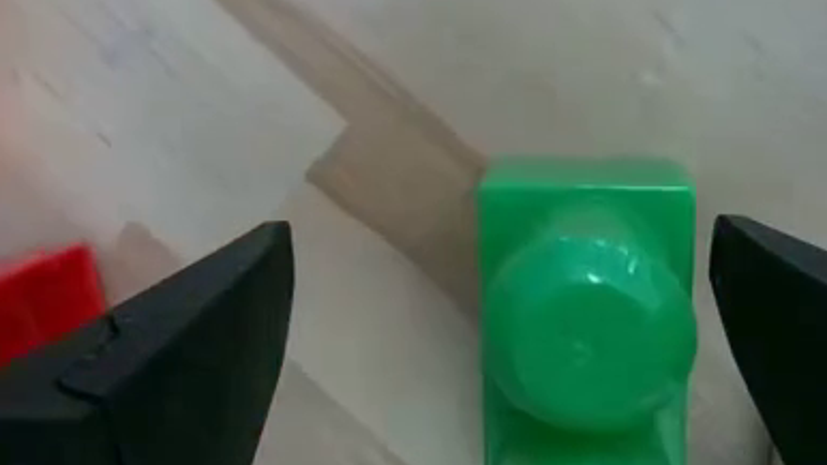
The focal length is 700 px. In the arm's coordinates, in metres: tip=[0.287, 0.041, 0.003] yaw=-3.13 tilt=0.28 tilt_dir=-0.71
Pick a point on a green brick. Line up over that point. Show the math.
Green brick: pixel (585, 318)
Where the gripper would land: (522, 260)
Offset right in the image: about 0.011 m
Offset up in the image: about 0.001 m
Image right, in the arm's axes = (cos(yaw), sin(yaw)) = (cos(-3.13), sin(-3.13)) = (-1.000, -0.012)
Image up, in the arm's axes = (-sin(yaw), cos(yaw)) = (0.012, -1.000)
Move = offset right * image right + offset up * image up = 0.011 * (-1.000, -0.012) + 0.001 * (0.012, -1.000) = (-0.011, -0.001) m
New position = tip + move = (0.287, 0.041) + (-0.011, -0.001) = (0.276, 0.040) m
Distance to move = sqrt((-0.011)^2 + (-0.001)^2) = 0.011 m
Lined up already (within 0.02 m)? 0.011 < 0.02, so yes
